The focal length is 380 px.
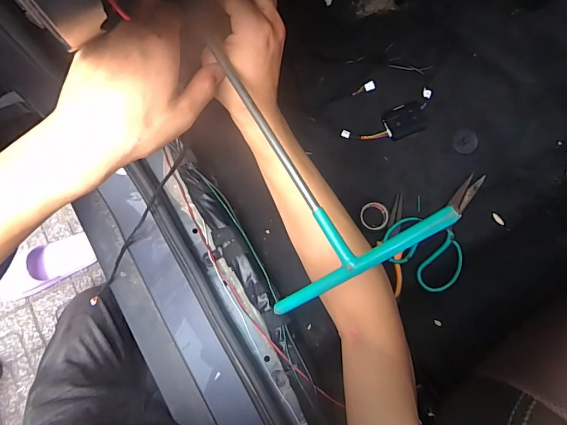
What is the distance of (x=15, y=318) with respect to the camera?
932 millimetres

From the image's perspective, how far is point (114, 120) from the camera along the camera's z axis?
0.826 feet

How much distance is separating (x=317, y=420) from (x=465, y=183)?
1.404 ft

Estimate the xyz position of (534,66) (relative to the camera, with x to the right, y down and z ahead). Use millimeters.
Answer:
(427, -248, 647)

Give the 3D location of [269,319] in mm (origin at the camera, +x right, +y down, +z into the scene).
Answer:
(-19, 147, 525)

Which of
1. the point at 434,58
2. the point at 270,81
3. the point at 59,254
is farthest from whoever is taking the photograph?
the point at 59,254

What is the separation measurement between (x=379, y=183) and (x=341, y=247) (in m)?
0.357

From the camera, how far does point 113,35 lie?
0.831 feet

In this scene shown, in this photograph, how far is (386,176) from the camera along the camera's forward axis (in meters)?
0.623

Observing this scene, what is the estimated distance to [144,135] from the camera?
0.864 feet

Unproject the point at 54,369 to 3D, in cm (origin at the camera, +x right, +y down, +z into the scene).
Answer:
(-39.5, 27.1, 66.6)

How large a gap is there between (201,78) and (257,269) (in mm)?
310

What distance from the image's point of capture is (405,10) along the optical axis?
0.687 m

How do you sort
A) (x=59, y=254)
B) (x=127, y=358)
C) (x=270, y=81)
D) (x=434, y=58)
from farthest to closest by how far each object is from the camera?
1. (x=59, y=254)
2. (x=127, y=358)
3. (x=434, y=58)
4. (x=270, y=81)

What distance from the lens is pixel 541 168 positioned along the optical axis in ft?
2.033

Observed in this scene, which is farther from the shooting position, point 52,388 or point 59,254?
point 59,254

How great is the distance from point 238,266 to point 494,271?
14.62 inches

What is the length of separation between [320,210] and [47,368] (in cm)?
63.9

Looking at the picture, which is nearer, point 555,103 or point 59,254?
point 555,103

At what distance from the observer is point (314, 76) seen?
0.659 metres

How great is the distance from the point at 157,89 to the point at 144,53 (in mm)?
24

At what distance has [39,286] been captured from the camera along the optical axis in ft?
3.030

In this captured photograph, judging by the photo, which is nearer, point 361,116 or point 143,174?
point 143,174
